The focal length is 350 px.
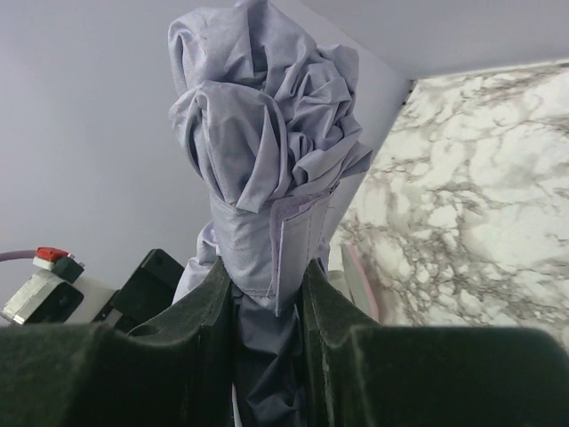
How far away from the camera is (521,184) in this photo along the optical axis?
0.457 m

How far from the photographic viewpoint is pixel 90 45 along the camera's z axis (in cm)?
61.6

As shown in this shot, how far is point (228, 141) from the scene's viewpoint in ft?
0.294

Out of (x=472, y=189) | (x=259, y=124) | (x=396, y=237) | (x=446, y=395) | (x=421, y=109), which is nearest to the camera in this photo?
(x=446, y=395)

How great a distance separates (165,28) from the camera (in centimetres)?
64.2

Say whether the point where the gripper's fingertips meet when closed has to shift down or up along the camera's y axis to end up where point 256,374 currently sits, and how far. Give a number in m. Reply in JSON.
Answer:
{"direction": "down", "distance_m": 0.028}

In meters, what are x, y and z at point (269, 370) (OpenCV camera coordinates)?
(-0.005, 0.045, 0.101)

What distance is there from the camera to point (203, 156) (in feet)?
0.307

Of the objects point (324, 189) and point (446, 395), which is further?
point (324, 189)

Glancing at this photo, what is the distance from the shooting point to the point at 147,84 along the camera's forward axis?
0.662 m

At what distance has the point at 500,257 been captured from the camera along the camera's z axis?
444 mm

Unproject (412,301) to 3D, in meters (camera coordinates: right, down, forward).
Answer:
(0.195, 0.132, 0.537)

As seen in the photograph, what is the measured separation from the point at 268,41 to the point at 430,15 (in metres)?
0.571

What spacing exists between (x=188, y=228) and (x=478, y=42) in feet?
2.087

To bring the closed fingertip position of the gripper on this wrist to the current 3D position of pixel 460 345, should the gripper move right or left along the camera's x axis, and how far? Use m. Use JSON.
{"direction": "right", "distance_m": 0.022}

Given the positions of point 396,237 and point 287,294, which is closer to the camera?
point 287,294

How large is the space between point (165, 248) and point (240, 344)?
0.693 meters

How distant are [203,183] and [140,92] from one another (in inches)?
8.37

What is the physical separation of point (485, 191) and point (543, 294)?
0.168m

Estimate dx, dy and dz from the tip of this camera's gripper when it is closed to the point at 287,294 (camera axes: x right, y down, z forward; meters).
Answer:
(0.006, 0.004, -0.044)

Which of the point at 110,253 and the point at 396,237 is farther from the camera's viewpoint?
the point at 110,253

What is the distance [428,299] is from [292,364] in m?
0.467

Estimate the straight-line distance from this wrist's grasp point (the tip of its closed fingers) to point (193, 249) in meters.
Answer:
0.656

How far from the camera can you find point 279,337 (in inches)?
4.06

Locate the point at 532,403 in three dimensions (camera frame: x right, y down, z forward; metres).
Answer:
(0.021, 0.016, 0.029)

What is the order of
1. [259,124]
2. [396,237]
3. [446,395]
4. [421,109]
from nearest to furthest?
[446,395]
[259,124]
[396,237]
[421,109]

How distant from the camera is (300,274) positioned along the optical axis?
0.107 meters
